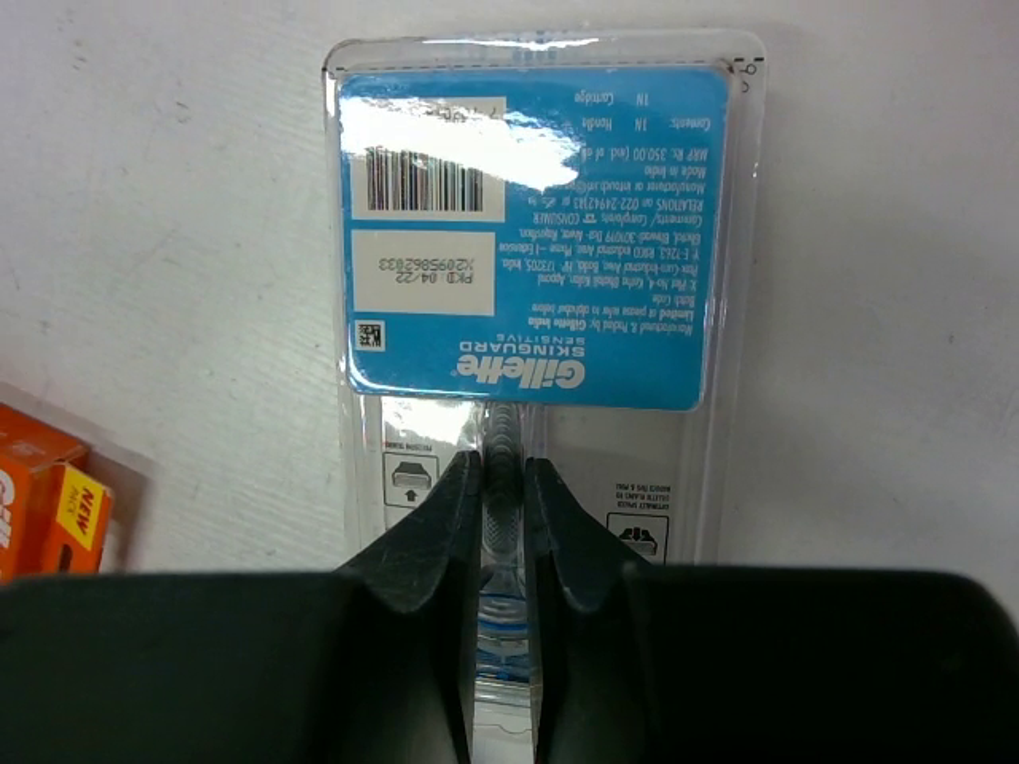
Is the orange pack the wrong answer to 'which is more to the left in this image, the orange pack or the blue blister card at (x=532, y=210)?'
Answer in JSON.
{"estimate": "no"}
If you cut the photo vertically between the orange pack and the blue blister card at (x=532, y=210), would the blue blister card at (x=532, y=210) be on the right-hand piece? Answer in JSON.
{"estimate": "yes"}
Scanning this photo from top to bottom, which of the blue blister card at (x=532, y=210) or the orange pack do you reach last? Answer in JSON.
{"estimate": "the orange pack"}
In a depth map from this camera where larger values mean farther, would the blue blister card at (x=532, y=210) have a smaller value than the orange pack? Answer in JSON.
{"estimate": "yes"}
Does a band rising from the image's bottom edge touch the orange pack before it touches the blue blister card at (x=532, y=210)? Answer in JSON.
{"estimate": "yes"}
